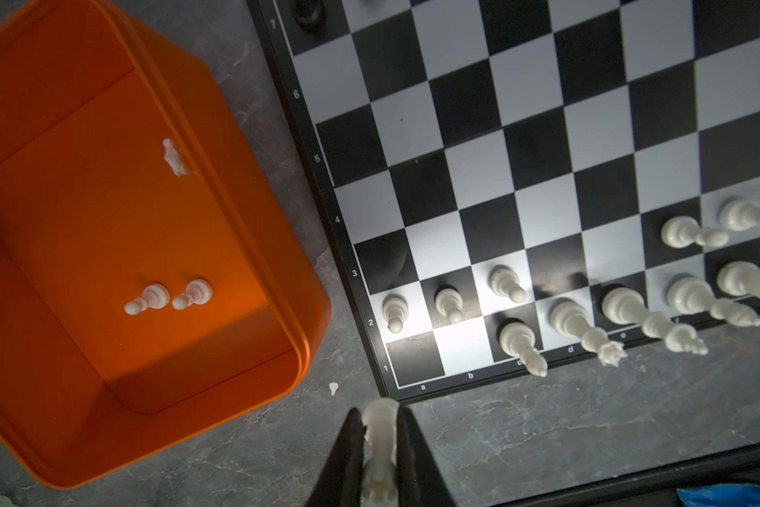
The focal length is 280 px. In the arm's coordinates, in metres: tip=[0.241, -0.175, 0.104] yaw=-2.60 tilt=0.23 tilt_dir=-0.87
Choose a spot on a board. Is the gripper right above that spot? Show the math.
Board: pixel (511, 134)
Going straight down, the gripper lands at: (379, 409)
Gap right in the image ≈ 0.068 m
Gap up in the image ≈ 0.096 m
Image right, in the arm's axes = (cos(yaw), sin(yaw)) = (cos(-2.60), sin(-2.60)) = (-0.857, -0.516)
Image up, in the arm's axes = (-sin(yaw), cos(yaw)) = (0.516, -0.857)
Move = gap right * image right + gap up * image up = 0.068 * (-0.857, -0.516) + 0.096 * (0.516, -0.857) = (-0.009, -0.117) m
Target = tip + move = (0.241, -0.175) + (-0.009, -0.117) = (0.232, -0.292) m
Distance to move = sqrt((-0.009)^2 + (-0.117)^2) = 0.117 m
Lined up (within 0.02 m)? 0.117 >= 0.02, so no
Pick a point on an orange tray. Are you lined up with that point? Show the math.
Orange tray: pixel (101, 384)
Going straight down, the gripper lands at: (379, 409)
Gap right in the image ≈ -0.212 m
Gap up in the image ≈ -0.063 m, after correcting for the viewing angle (in raw pixels, the point is above the landing spot)
Image right, in the arm's axes = (cos(yaw), sin(yaw)) = (cos(-2.60), sin(-2.60)) = (-0.857, -0.516)
Image up, in the arm's axes = (-sin(yaw), cos(yaw)) = (0.516, -0.857)
Move = gap right * image right + gap up * image up = -0.212 * (-0.857, -0.516) + (-0.063) * (0.516, -0.857) = (0.149, 0.163) m
Target = tip + move = (0.241, -0.175) + (0.149, 0.163) = (0.390, -0.012) m
Distance to move = sqrt(0.149^2 + 0.163^2) = 0.221 m
Lined up (within 0.02 m)? 0.221 >= 0.02, so no
